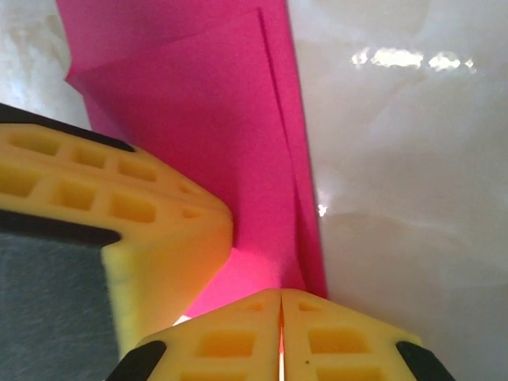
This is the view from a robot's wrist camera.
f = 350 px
Q: how far are the fingertips from the pink sheet at (x=184, y=69), in cm?
Roughly 6.8 centimetres
